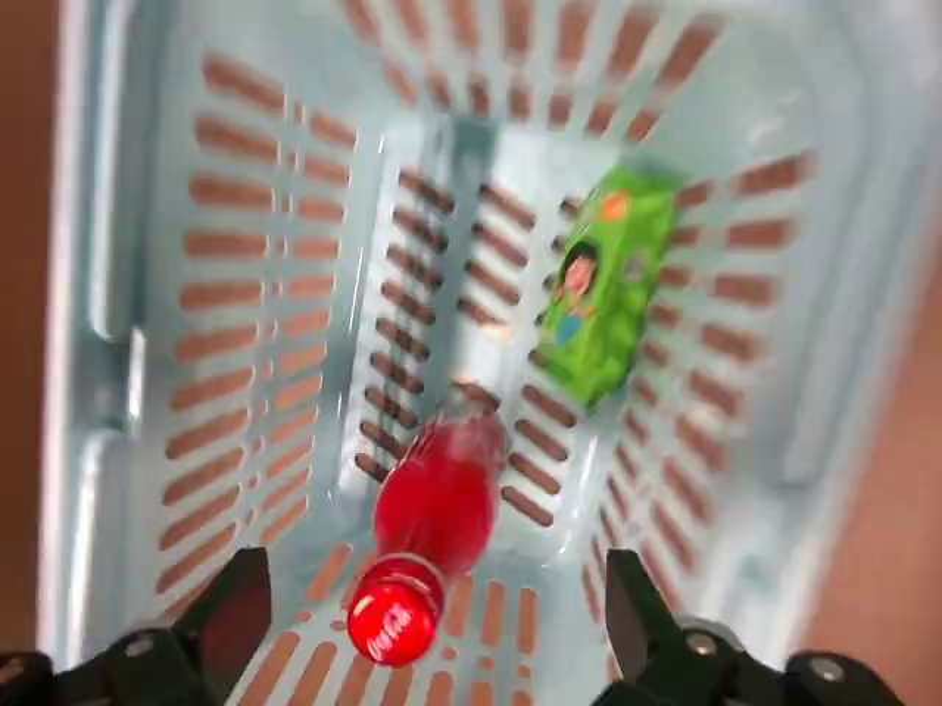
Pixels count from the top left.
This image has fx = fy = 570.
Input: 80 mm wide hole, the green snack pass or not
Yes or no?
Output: Yes
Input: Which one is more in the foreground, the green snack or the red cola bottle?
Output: The red cola bottle
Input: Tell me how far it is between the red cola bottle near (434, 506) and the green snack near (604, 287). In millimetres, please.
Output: 139 mm
